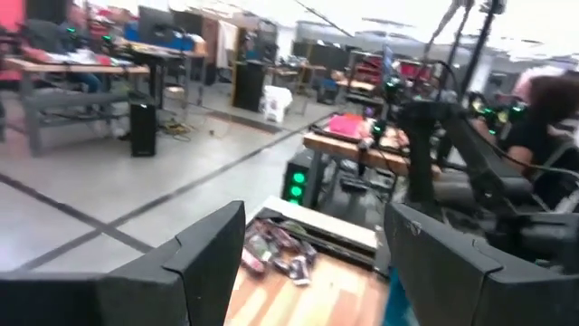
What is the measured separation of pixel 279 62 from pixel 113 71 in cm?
323.9

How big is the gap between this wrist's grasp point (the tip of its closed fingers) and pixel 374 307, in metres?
0.556

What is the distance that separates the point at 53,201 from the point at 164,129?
2101 millimetres

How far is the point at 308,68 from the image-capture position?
5815 millimetres

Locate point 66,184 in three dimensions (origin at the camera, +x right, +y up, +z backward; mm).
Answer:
(-1892, -158, -2440)

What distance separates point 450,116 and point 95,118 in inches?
153.43

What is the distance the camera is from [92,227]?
1.985 metres

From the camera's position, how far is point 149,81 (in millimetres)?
4088

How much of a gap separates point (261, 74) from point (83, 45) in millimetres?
2896

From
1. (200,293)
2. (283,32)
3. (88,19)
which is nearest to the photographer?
(200,293)

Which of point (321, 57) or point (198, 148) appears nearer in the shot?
point (198, 148)

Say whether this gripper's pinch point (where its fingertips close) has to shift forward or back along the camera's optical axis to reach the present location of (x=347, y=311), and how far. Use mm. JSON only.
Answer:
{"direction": "forward", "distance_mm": 445}

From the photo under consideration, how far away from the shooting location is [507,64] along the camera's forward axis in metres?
4.305

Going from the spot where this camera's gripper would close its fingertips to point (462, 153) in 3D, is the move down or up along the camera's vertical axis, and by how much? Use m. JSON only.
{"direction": "up", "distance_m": 0.041}

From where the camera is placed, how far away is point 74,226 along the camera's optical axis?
1.963 m

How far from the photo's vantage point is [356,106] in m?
3.060

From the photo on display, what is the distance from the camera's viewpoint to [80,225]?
1.984 m

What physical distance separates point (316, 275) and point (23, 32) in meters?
3.526

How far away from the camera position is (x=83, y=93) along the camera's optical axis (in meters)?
3.125

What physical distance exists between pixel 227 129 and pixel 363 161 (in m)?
3.449

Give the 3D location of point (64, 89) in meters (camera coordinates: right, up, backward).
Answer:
(-2.442, 0.822, -3.123)

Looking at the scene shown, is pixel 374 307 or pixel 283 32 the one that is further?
pixel 283 32

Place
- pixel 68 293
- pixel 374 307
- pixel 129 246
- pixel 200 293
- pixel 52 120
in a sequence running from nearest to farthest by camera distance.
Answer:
pixel 68 293, pixel 200 293, pixel 374 307, pixel 129 246, pixel 52 120

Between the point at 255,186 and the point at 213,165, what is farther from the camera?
the point at 213,165

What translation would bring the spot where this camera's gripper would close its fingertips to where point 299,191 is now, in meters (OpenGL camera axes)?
(0.058, -0.188, -2.235)

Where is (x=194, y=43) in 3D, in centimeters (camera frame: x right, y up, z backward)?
(-162.6, 206.5, -491.8)

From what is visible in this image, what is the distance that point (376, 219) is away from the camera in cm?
260.1
